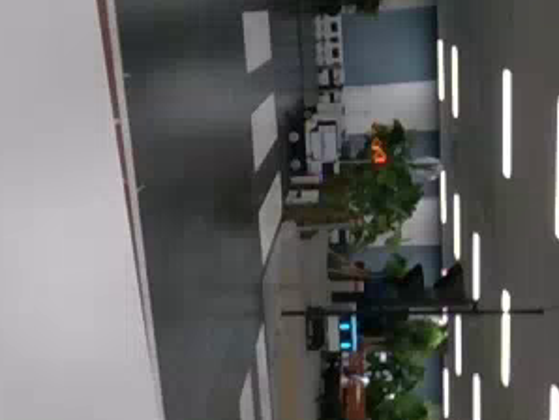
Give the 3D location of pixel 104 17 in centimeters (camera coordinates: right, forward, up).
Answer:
(-72.7, 299.4, 79.9)

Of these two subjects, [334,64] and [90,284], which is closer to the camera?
[90,284]

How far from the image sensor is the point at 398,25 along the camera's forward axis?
9917 millimetres

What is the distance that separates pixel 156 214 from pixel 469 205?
665.9 centimetres

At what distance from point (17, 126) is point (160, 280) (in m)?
3.35

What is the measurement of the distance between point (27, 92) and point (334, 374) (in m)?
9.14

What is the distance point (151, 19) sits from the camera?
3.71 meters

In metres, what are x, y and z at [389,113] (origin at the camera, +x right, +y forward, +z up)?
(1.488, 10.284, 1.330)

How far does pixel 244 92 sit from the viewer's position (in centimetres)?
643.0

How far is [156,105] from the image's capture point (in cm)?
377.6

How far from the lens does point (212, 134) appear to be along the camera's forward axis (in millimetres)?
5131

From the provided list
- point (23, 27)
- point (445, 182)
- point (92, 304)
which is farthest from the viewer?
point (445, 182)

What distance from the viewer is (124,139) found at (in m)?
3.21

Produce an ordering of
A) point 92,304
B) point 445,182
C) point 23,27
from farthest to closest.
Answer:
point 445,182, point 92,304, point 23,27

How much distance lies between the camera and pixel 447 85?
1000.3cm

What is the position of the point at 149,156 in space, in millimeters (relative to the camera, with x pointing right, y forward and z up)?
(-644, 3593, 264)

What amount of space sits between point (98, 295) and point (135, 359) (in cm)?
10.9

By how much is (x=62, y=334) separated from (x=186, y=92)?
4035mm

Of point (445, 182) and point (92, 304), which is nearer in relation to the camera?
point (92, 304)

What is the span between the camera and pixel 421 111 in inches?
403.42

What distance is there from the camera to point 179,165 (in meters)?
4.17

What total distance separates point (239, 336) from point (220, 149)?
4.959 feet
